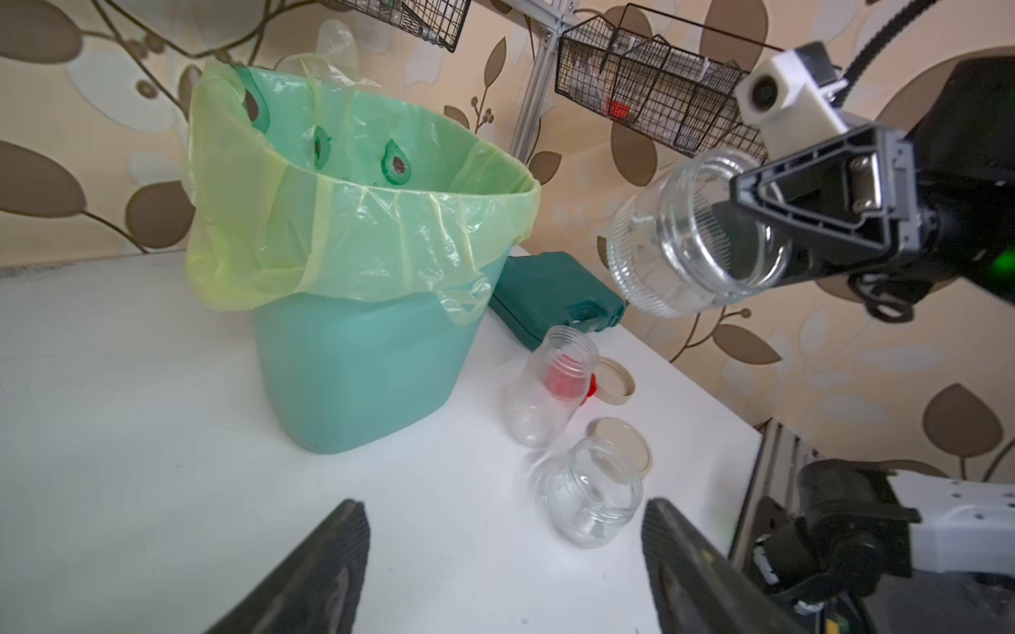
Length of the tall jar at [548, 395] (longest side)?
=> around 14.4 cm
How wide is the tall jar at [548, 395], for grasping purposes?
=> Just about 7.1 cm.
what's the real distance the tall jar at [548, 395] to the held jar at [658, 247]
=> Close to 21.9 cm.
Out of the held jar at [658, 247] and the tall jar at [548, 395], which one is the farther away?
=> The tall jar, I'd say.
